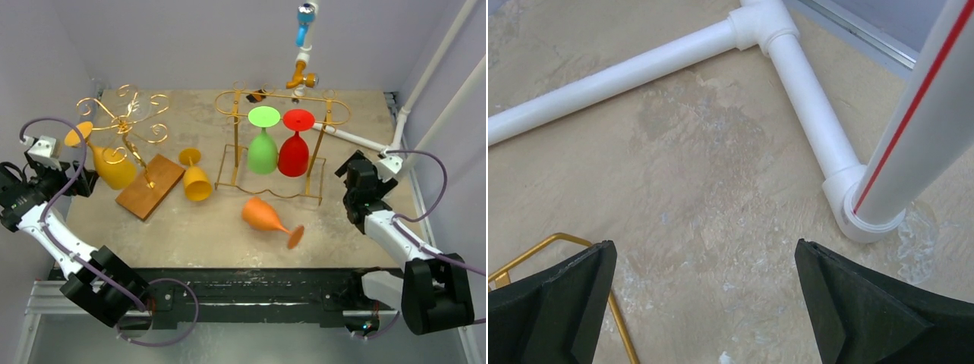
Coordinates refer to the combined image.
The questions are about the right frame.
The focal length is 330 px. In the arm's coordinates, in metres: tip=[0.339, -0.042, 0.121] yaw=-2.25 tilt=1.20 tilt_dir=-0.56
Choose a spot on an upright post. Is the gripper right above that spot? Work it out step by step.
Upright post: at (930, 113)
Spot straight below the gripper: (747, 295)
Error right in the picture: about 0.081 m
Error up in the picture: about 0.023 m
Picture right, in the arm's axes = (cos(yaw), sin(yaw)) = (cos(-2.25), sin(-2.25)) = (-0.628, -0.778)
Picture up, in the arm's axes = (-sin(yaw), cos(yaw)) = (0.778, -0.628)
Move = error right * picture right + error up * picture up = 0.081 * (-0.628, -0.778) + 0.023 * (0.778, -0.628) = (-0.033, -0.077) m
Target = tip + move = (0.339, -0.042) + (-0.033, -0.077) = (0.306, -0.119) m
Length of the move = sqrt((-0.033)^2 + (-0.077)^2) = 0.084 m
Lined up (within 0.02 m)? 0.084 >= 0.02, so no
